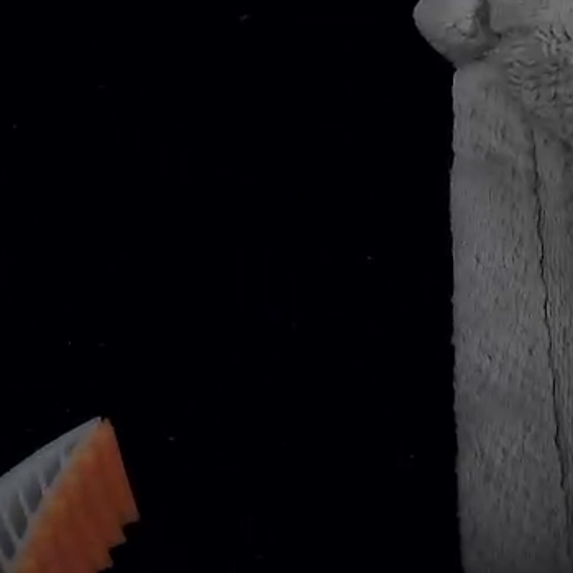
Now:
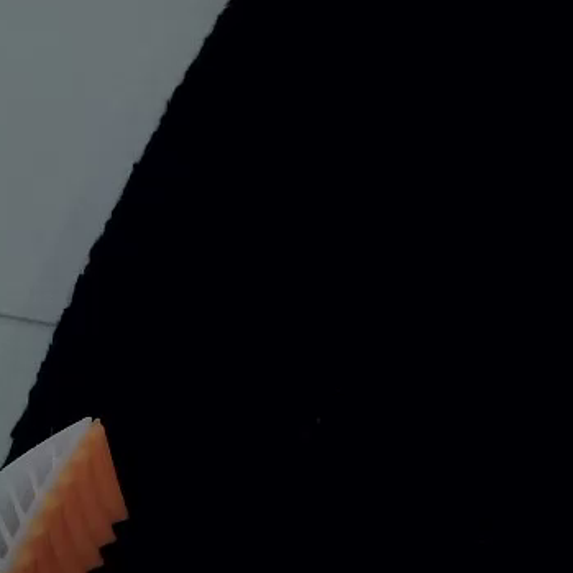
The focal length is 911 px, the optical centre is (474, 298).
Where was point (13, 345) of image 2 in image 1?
out of view
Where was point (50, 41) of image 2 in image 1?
out of view
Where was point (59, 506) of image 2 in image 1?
on the gripper
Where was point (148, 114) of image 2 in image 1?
out of view
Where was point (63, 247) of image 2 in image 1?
out of view
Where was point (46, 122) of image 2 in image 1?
out of view
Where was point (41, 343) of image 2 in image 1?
out of view
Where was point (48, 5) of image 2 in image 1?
out of view
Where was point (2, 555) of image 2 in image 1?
on the gripper
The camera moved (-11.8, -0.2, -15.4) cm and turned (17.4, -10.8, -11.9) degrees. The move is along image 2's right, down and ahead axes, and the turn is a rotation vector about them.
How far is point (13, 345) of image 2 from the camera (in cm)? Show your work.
Same point in image 1: out of view, so can't triangulate
Depth ~ 30.0 cm
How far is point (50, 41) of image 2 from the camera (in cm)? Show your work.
Same point in image 1: out of view, so can't triangulate
Depth ~ 39.8 cm
